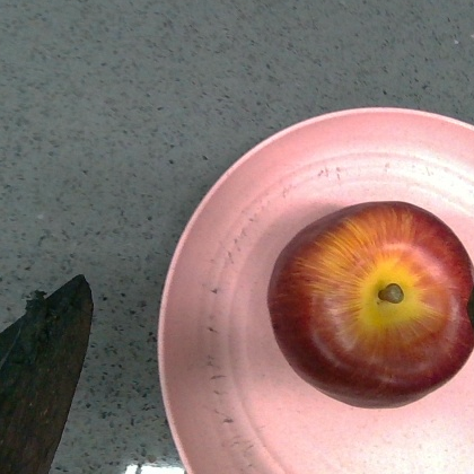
Is the horizontal gap from the apple to the right edge bigger than half the image width?
A: yes
B: no
B

If you had to point to where the apple isn't, would you point right or left of centre?
A: left
B: right
A

